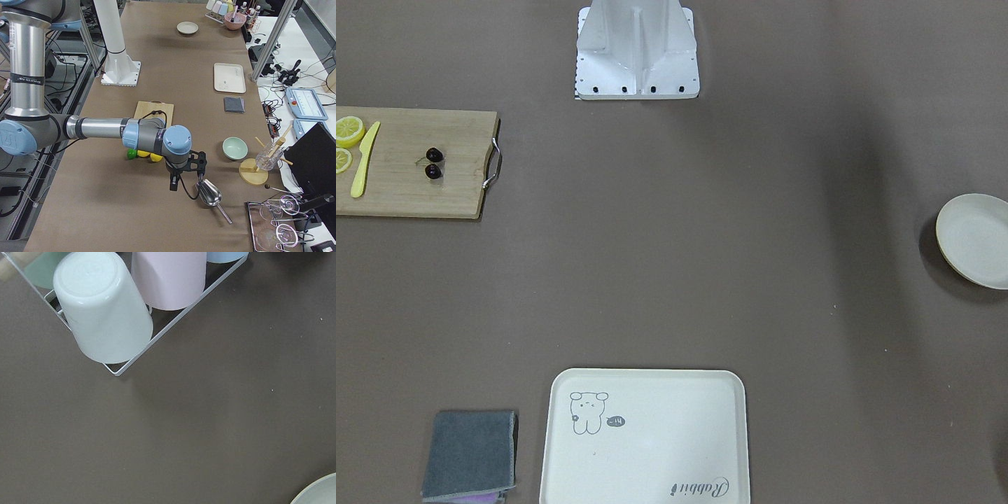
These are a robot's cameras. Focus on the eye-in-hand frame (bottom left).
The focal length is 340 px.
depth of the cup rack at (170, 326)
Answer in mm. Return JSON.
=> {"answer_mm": 417}
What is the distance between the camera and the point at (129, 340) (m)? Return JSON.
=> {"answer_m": 0.304}
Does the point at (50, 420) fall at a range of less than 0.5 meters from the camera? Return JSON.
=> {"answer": true}
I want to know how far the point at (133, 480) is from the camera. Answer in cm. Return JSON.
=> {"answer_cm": 38.5}
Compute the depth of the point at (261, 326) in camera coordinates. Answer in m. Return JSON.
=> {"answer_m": 0.415}
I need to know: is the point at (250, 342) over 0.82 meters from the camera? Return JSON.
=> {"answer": false}
